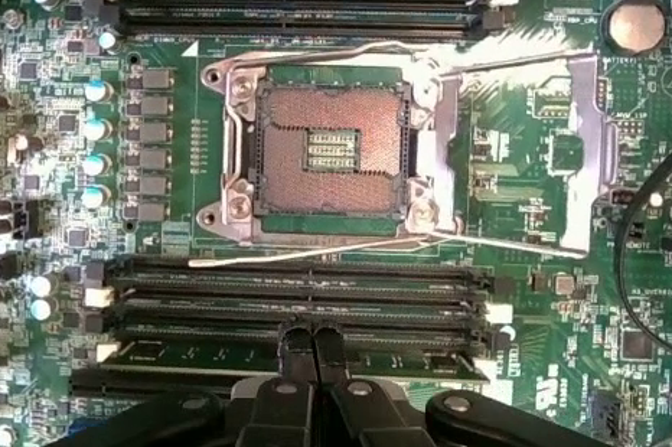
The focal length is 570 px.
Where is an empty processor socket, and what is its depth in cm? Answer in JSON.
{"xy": [332, 147], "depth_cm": 22.0}
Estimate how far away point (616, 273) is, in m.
0.201
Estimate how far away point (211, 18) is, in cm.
21.9
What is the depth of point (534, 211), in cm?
21.7
